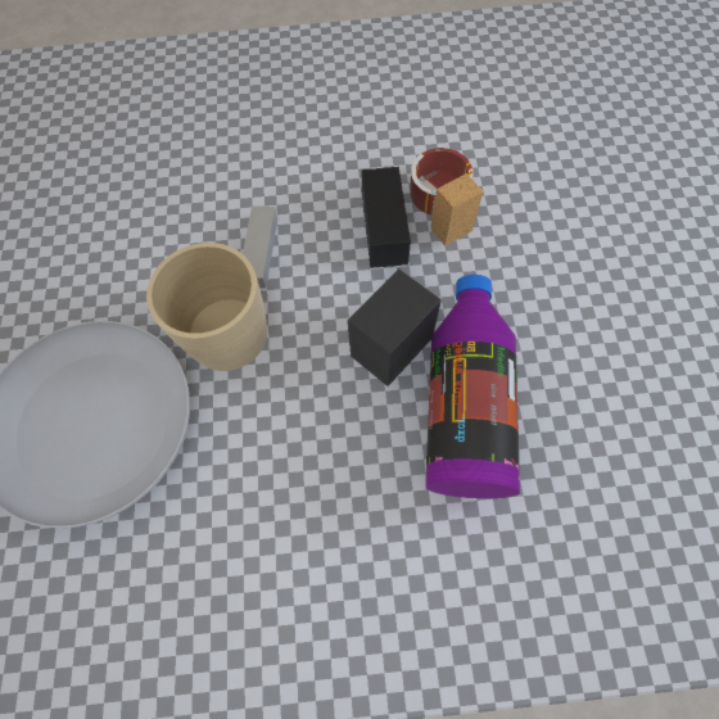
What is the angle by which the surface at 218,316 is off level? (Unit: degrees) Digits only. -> 0
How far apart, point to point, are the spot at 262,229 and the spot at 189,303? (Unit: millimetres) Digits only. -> 100
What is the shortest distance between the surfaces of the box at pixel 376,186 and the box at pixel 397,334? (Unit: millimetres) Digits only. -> 47
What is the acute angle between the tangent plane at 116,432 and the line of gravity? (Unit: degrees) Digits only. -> 90
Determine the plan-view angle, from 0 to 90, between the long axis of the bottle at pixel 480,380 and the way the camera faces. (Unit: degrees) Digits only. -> 8
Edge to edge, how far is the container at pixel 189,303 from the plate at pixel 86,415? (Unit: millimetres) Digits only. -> 9
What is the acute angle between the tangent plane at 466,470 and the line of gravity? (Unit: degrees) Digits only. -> 74
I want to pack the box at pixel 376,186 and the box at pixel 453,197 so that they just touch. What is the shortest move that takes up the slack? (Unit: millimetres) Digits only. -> 26
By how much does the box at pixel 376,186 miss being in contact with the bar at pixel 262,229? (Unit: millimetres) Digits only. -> 85
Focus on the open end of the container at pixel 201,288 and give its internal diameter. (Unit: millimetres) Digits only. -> 76
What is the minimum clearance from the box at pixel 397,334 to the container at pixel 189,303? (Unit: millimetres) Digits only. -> 71
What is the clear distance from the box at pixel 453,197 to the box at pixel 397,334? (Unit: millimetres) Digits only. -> 84
